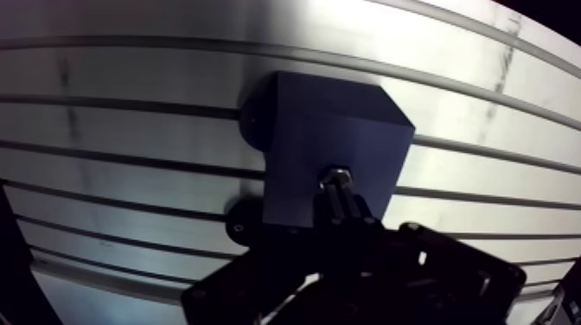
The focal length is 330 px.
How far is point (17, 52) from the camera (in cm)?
20.1
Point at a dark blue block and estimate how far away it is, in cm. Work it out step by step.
Pixel: (343, 126)
Endpoints: (270, 148), (405, 153)
Size in the image = √((405 − 270)² + (153 − 148)²) = 135 px
Actual size ≈ 7.4 cm
Depth = focal length × actual size ÷ size in the image = 330 × 7.4 ÷ 135 = 18.1 cm
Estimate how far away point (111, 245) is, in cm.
31.3
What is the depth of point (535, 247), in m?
0.326
